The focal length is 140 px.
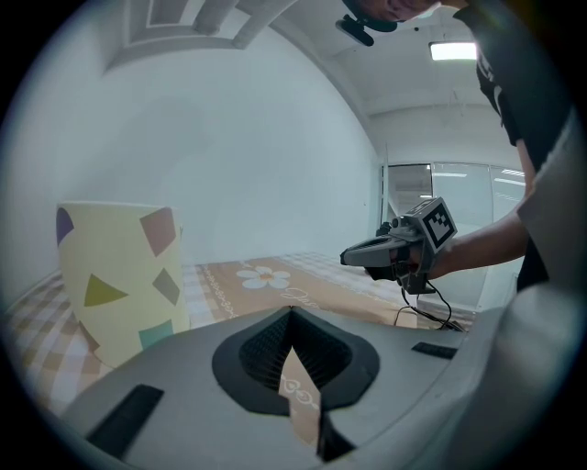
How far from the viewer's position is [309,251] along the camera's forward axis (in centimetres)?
88.8

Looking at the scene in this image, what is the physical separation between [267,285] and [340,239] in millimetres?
982

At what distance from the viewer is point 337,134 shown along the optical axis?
101.7 centimetres

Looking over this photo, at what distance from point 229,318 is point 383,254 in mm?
285

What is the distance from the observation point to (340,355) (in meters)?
0.054

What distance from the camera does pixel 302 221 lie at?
2.709 feet

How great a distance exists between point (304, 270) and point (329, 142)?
38.85 inches

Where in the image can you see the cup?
(120, 281)

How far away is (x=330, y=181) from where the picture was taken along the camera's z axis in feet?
3.282

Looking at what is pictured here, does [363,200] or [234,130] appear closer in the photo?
[234,130]

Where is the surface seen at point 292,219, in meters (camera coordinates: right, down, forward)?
(-0.006, -0.082, 0.766)

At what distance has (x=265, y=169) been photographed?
0.606 metres

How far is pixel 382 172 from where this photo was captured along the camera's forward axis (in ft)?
7.095

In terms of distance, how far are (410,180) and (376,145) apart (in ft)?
3.348

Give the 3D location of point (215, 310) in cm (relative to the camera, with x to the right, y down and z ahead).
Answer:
(-15.0, 14.9, 22.9)

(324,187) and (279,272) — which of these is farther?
(324,187)

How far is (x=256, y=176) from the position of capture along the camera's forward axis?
1.904 feet

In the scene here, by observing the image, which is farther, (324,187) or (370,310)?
(324,187)
